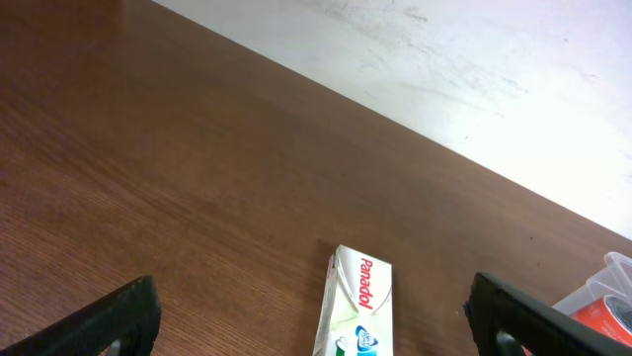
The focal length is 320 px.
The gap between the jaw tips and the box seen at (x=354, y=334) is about 14.9 cm.
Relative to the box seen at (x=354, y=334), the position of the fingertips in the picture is higher.
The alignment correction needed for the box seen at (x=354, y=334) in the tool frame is 2.6 cm to the right and 12.3 cm down.
